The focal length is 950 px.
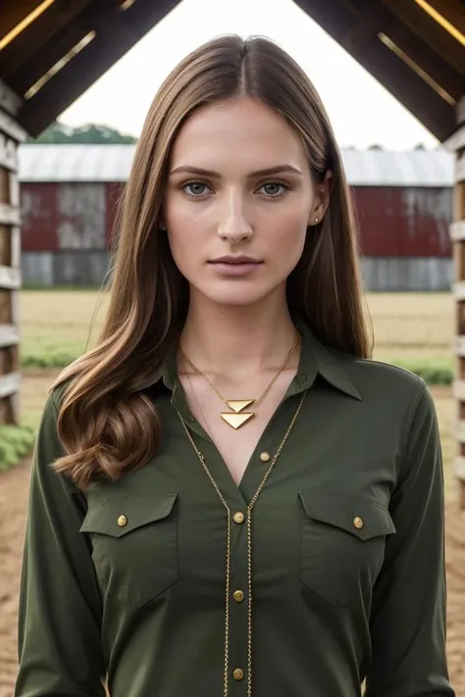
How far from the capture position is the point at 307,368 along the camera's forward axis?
5.91 feet

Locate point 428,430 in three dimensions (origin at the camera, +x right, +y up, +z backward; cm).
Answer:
(36, -15, -177)

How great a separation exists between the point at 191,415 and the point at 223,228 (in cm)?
35

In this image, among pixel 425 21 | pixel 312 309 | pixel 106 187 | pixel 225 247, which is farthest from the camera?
pixel 106 187

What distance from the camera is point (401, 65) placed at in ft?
20.6

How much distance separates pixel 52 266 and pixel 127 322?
45.5ft

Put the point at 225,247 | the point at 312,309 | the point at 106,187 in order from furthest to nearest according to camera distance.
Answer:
the point at 106,187 > the point at 312,309 > the point at 225,247

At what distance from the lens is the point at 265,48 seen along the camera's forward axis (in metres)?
1.72

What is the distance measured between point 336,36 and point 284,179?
4.97 m

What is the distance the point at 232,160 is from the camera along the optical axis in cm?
161

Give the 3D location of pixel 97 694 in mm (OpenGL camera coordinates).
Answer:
(-254, -653, -1793)

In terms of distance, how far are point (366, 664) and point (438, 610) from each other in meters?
0.17

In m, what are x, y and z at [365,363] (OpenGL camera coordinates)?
(0.26, -0.03, -1.87)

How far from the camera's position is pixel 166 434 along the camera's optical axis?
1.73m

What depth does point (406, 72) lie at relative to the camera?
628 cm

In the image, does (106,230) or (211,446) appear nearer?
(211,446)

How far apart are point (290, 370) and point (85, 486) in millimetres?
448

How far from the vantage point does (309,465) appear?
168cm

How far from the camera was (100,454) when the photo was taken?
1.69 meters

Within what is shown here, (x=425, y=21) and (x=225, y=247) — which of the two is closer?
(x=225, y=247)

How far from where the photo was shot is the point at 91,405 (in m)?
1.74

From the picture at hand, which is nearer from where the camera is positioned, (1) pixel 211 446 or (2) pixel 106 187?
(1) pixel 211 446

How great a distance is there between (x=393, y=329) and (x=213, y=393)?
42.6ft
